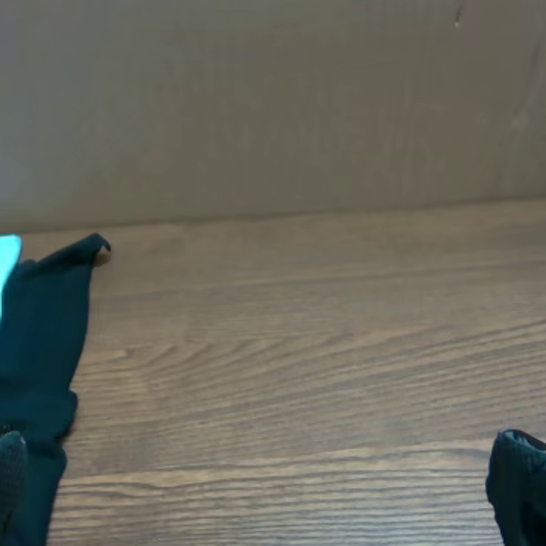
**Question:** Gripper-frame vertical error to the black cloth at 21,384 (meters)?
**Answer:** 0.155 m down

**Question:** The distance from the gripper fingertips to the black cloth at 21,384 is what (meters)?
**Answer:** Approximately 0.312 m

